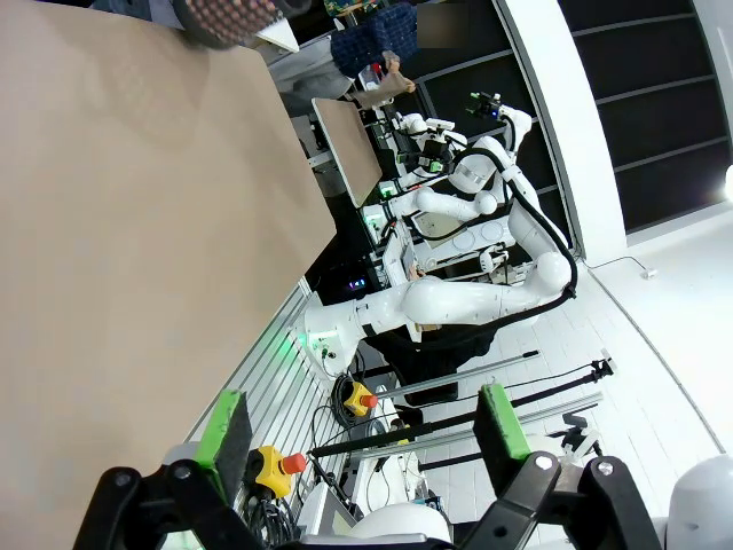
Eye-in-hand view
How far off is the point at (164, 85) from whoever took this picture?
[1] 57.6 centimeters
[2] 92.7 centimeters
[1]

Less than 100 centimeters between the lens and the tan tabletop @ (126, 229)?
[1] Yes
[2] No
[1]

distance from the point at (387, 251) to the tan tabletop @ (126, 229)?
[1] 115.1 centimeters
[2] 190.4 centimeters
[2]

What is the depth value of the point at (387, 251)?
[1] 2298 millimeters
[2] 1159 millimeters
[1]

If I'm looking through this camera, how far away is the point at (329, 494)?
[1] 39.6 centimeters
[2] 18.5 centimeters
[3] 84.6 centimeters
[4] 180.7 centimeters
[3]

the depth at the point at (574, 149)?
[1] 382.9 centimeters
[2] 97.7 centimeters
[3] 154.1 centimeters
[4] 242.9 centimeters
[1]

